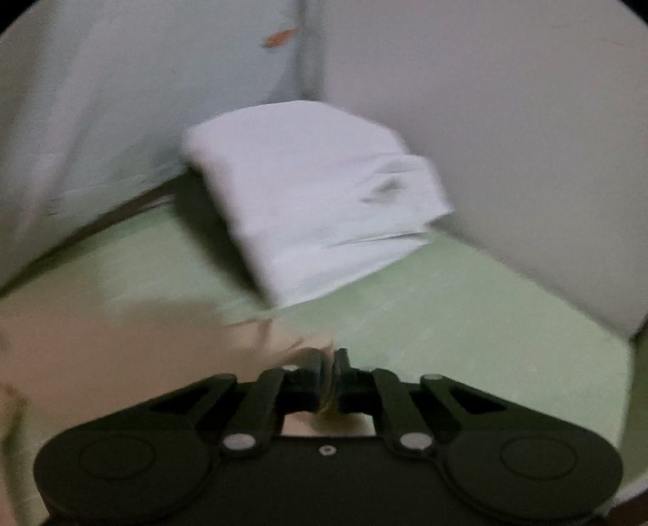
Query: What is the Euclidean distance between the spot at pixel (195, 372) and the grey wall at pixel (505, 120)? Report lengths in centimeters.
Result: About 37.4 cm.
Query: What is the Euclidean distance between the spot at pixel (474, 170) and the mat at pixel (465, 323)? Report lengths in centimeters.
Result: About 18.5 cm.
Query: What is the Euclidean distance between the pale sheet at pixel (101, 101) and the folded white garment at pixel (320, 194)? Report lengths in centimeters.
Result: About 33.0 cm.
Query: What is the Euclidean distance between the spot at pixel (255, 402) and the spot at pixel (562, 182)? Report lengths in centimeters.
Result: About 32.7 cm.
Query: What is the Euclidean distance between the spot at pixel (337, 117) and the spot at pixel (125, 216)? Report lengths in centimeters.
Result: About 37.9 cm.
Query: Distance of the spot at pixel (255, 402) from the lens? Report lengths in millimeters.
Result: About 73 mm.
